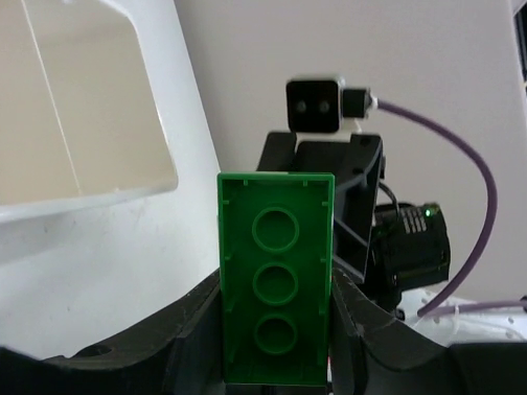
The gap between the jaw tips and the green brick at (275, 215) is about 3.9 centimetres.
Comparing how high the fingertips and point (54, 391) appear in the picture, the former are higher.
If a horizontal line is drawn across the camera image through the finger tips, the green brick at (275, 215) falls above it.
